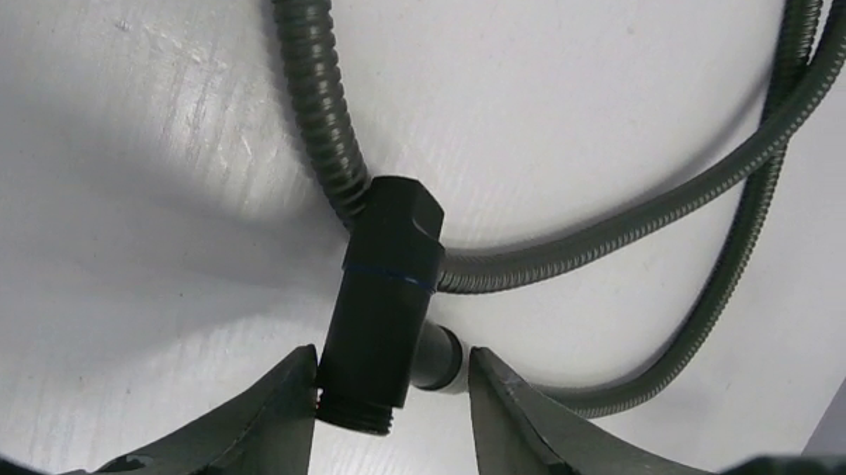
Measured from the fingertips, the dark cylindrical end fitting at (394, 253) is 2.9 cm away.
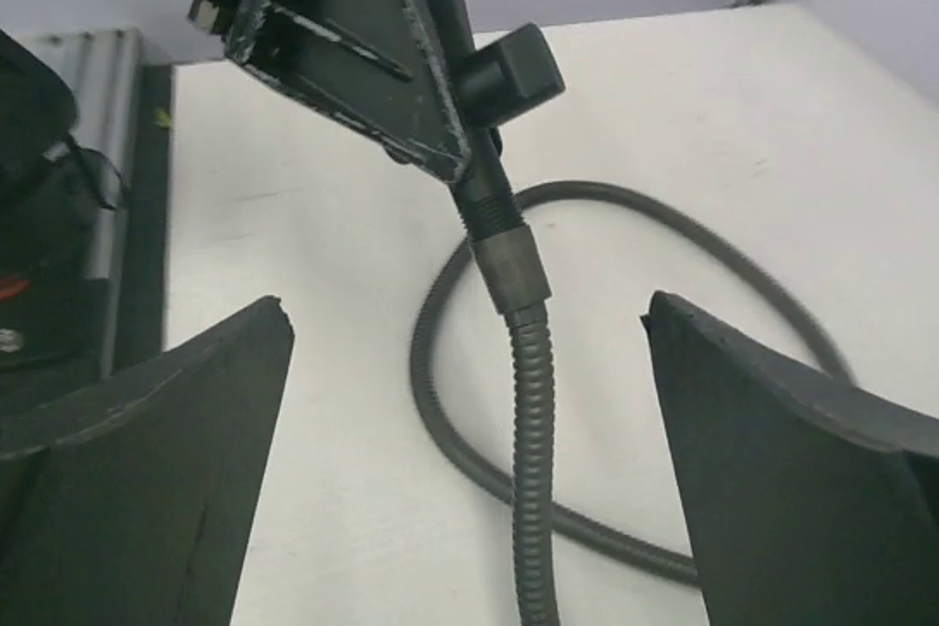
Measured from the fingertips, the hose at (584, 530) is 22.9 cm away.
